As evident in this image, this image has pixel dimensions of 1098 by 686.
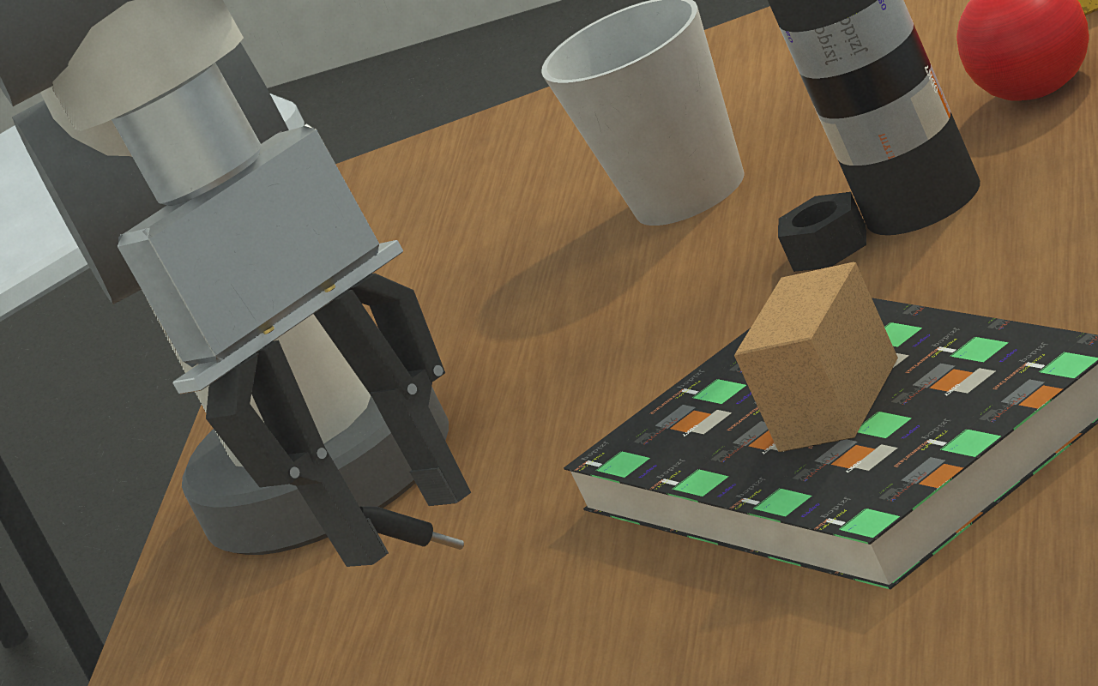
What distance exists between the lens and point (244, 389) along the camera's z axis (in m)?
1.66

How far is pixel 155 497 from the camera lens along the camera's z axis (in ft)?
14.16

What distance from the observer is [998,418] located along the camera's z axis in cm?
173.2

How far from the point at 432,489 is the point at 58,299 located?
10.907ft

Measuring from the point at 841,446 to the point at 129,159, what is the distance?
14.67 inches

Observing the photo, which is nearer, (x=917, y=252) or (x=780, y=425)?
(x=780, y=425)

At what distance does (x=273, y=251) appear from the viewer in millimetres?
1669

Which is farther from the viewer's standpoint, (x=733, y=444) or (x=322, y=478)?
(x=733, y=444)

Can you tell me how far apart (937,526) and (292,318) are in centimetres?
28.1

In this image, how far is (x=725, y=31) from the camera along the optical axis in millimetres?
2361

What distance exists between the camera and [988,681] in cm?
159.3

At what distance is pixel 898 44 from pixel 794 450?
0.27 m

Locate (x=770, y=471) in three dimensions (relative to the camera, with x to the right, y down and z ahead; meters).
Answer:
(0.096, 0.055, 1.779)

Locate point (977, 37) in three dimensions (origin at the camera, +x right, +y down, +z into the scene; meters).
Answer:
(0.214, -0.153, 2.055)

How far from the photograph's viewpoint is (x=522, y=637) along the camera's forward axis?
179.4cm

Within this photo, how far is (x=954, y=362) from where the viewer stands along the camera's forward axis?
1797 millimetres

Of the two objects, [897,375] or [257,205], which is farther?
[897,375]
